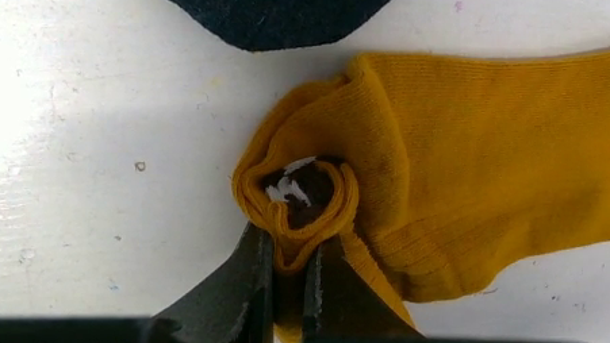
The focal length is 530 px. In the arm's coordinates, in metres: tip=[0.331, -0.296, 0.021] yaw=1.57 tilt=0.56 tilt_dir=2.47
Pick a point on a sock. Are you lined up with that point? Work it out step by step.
Sock: at (480, 164)
Going straight down, the gripper lands at: (288, 210)
Gap right in the image ≈ 0.062 m
Gap up in the image ≈ 0.008 m
Image right, in the arm's axes = (cos(yaw), sin(yaw)) = (cos(1.57), sin(1.57)) = (0.001, 1.000)
Image up, in the arm's axes = (-sin(yaw), cos(yaw)) = (-1.000, 0.001)
Move = gap right · image right + gap up · image up = 0.062 · (0.001, 1.000) + 0.008 · (-1.000, 0.001) = (-0.008, 0.062) m
Goal = tip + move = (0.331, -0.296) + (-0.008, 0.062) = (0.323, -0.234) m
Distance to move = √((-0.008)² + 0.062²) = 0.063 m
Lined up (within 0.02 m)? 0.063 ≥ 0.02, so no
